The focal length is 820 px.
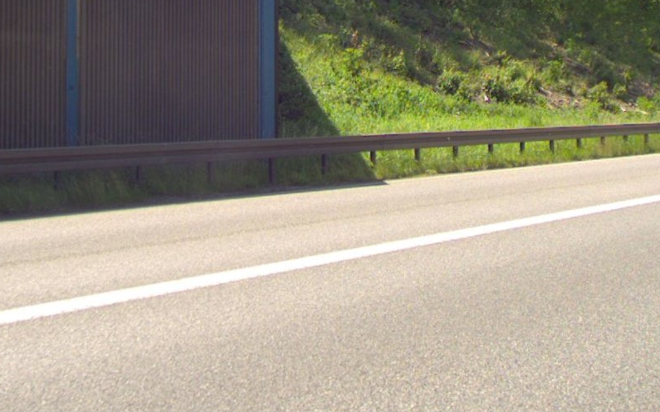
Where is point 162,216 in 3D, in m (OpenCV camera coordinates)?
(-1.97, 0.13, 9.58)

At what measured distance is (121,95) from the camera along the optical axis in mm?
12593

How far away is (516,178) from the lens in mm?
14951

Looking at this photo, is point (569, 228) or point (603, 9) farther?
point (603, 9)

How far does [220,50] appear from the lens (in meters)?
13.9

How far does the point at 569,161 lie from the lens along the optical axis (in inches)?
738

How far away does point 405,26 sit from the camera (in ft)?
143

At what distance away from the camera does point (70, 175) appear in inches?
433

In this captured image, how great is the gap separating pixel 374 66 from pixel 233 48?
1960 cm

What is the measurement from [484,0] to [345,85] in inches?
1129

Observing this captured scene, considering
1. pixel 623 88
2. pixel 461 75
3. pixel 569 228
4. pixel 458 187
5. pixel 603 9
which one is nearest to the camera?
pixel 569 228

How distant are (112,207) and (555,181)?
7.69 m

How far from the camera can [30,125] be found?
453 inches

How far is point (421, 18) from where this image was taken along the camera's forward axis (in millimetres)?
45905

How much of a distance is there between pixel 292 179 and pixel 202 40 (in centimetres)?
274

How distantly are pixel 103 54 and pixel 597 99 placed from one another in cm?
3623

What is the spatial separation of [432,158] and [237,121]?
177 inches

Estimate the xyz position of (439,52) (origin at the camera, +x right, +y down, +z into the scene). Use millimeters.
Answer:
(5000, -6852, 38536)

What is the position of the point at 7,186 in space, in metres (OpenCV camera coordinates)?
(-4.13, -0.22, 10.23)

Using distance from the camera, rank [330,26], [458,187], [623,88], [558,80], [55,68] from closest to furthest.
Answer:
[55,68], [458,187], [330,26], [558,80], [623,88]

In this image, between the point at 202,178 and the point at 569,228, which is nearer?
the point at 569,228

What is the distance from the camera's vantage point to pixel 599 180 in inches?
585

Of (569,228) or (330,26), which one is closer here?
(569,228)
